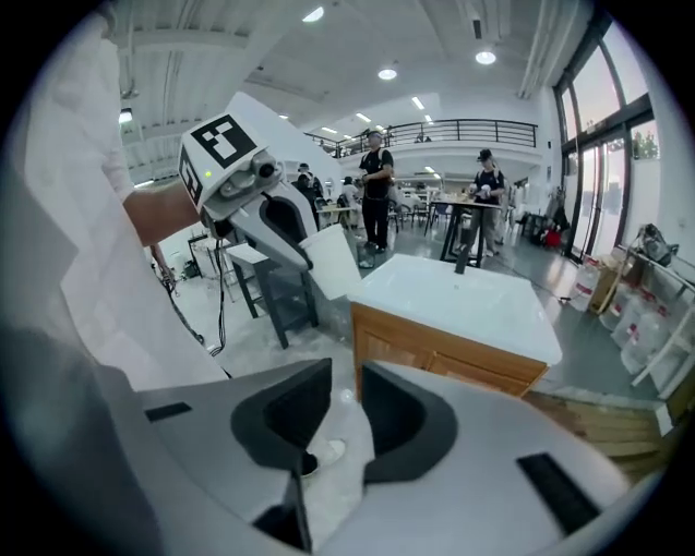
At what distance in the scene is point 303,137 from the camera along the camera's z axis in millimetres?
3619

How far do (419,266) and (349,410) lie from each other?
87.8 cm

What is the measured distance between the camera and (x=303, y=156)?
3.76m

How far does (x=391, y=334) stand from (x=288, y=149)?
4.69 m

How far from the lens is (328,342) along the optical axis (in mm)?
1291

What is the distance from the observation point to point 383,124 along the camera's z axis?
4.97m

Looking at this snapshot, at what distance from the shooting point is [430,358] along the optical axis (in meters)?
0.41

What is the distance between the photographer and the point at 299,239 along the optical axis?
19.8 centimetres

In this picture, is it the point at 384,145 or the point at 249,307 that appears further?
the point at 384,145

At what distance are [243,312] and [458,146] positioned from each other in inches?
265.40

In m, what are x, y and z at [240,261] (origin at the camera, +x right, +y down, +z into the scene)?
(-0.757, -0.119, 1.049)

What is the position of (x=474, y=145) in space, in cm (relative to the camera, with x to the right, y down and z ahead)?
(377.8, -397.6, 337.2)

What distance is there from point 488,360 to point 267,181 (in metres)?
0.54

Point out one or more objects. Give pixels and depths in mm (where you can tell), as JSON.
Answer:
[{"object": "cup", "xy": [328, 261], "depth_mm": 196}, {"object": "counter", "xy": [466, 295]}]

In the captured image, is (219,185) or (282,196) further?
(282,196)

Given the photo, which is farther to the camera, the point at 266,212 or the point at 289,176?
the point at 289,176

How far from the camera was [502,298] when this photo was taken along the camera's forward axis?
42.1 cm

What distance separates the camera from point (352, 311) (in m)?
0.52
